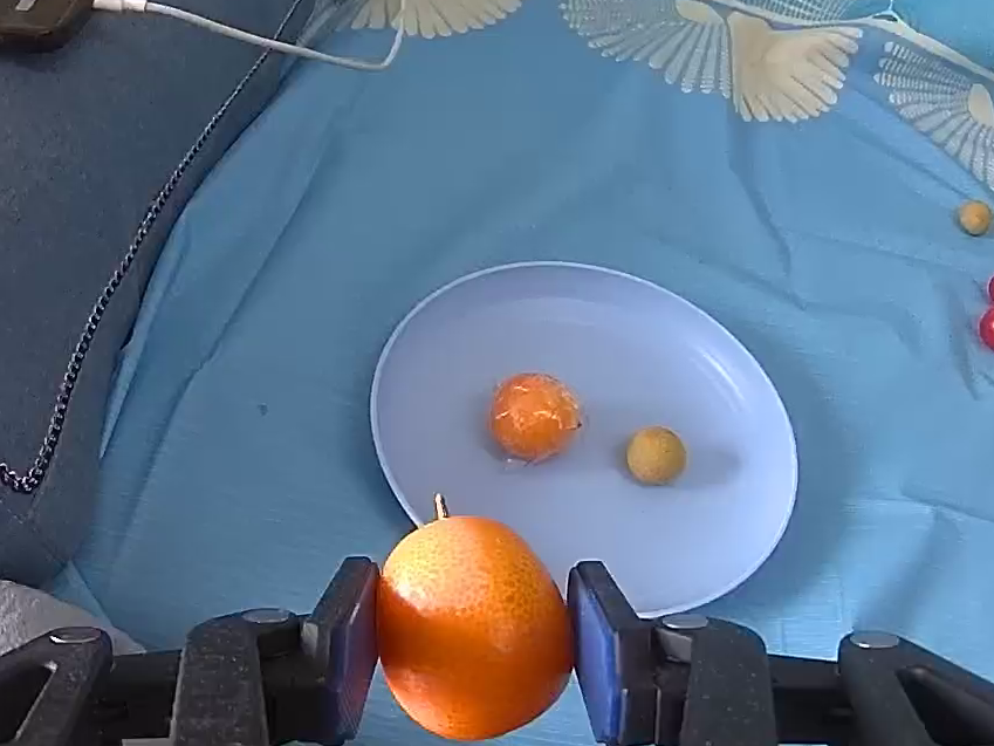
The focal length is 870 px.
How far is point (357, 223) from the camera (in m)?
0.48
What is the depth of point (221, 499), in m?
0.36
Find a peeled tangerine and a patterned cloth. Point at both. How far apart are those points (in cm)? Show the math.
Peeled tangerine: at (536, 417), depth: about 37.4 cm
Patterned cloth: at (622, 148), depth: about 55.9 cm
Difference across the image: about 18.1 cm
Depth difference = 55.9 - 37.4 = 18.5 cm
Distance = sqrt(difference across the image^2 + depth difference^2) = sqrt(18.1^2 + 18.5^2) = 25.9 cm
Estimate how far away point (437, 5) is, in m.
0.65
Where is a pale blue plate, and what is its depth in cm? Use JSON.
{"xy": [692, 358], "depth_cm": 43.5}
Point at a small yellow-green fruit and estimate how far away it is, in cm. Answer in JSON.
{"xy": [653, 454], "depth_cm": 38.3}
